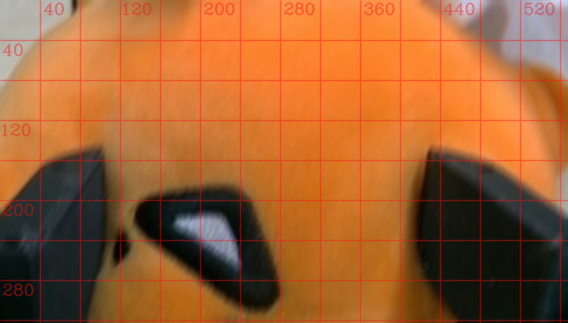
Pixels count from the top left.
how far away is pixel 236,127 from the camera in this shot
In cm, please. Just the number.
9.1
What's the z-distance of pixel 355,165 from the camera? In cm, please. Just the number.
9.4
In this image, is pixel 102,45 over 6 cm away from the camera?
Yes.
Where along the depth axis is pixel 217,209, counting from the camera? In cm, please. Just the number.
9.0
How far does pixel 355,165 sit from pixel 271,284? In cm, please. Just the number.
2.5
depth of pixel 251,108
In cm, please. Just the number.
9.1
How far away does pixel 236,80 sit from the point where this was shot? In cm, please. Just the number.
9.1
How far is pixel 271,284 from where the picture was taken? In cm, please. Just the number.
9.0
